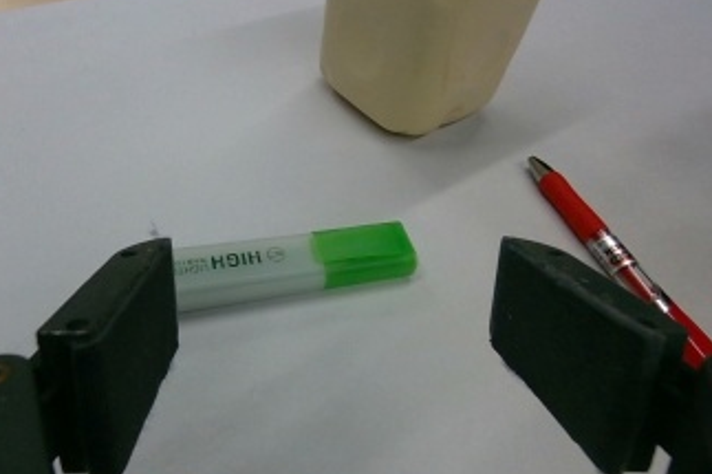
The maximum extent of the bright green cap is roughly 1.5 inches.
